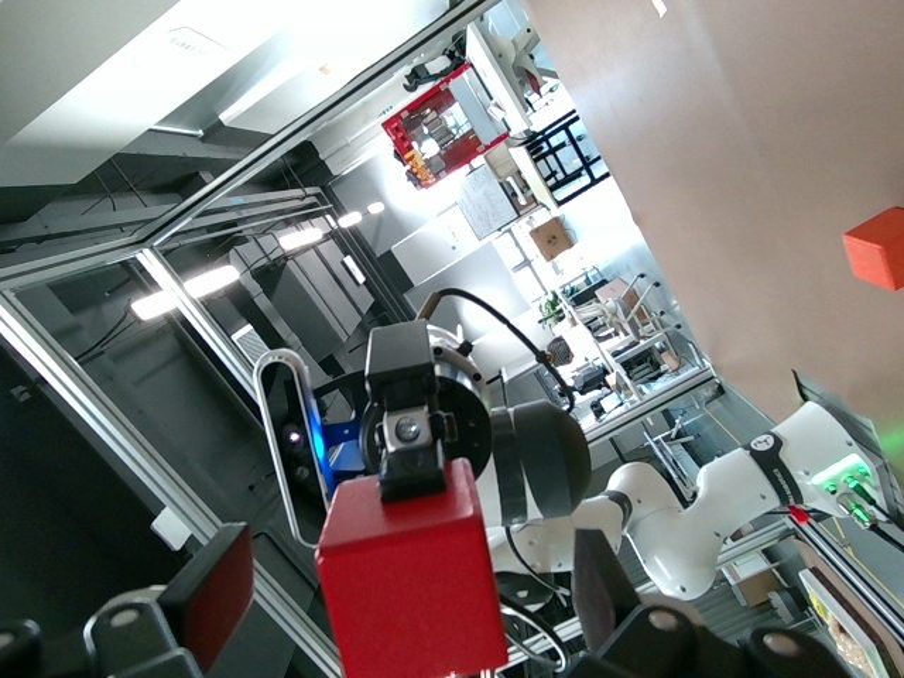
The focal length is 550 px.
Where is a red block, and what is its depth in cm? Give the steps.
Position in the image: (403, 565)
Edge pixels: (324, 593), (489, 562)
Apparent size = sqrt((489 - 324)**2 + (593 - 562)**2) = 168 px
Actual size ~ 5.5 cm
Depth = focal length * actual size / apparent size = 550 * 5.5 / 168 = 18.0 cm
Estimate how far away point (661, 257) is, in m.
1.344
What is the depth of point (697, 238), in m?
1.040
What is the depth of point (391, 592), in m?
0.178
